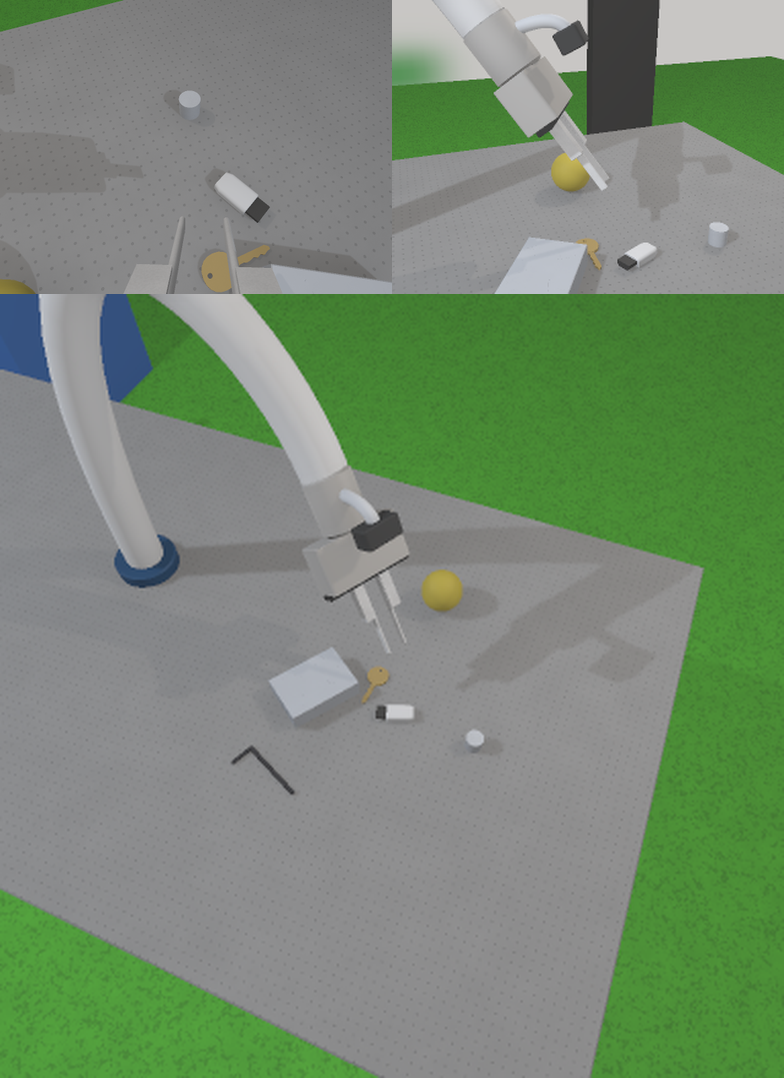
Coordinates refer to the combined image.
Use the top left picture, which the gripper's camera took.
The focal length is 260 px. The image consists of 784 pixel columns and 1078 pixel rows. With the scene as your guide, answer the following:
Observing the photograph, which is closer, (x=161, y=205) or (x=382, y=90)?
(x=161, y=205)

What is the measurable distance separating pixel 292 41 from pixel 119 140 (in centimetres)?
25.2

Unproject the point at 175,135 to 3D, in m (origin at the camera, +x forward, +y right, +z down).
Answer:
(0.262, -0.021, -0.012)

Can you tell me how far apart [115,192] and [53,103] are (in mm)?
128

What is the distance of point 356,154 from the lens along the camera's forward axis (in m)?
0.257

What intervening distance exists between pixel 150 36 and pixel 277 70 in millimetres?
166

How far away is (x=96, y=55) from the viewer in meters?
0.314

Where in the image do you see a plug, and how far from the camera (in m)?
(241,197), 0.220 m

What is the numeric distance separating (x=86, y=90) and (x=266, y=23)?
250 millimetres

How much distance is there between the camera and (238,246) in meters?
0.213

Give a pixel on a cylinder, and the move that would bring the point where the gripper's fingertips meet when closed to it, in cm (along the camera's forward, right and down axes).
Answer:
(189, 105), offset (10.8, -1.1, -8.5)

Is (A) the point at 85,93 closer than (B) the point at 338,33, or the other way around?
(A) the point at 85,93

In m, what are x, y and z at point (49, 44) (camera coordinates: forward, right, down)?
(0.321, -0.182, -0.127)

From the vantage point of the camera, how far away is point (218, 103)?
0.929 feet

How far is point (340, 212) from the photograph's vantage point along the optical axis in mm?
228

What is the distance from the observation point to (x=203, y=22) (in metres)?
0.349

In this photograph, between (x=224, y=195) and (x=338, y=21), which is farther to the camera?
(x=338, y=21)

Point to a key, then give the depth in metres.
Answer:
(220,268), 0.201 metres

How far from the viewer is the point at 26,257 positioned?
0.204m

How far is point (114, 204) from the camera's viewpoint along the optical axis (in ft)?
0.743
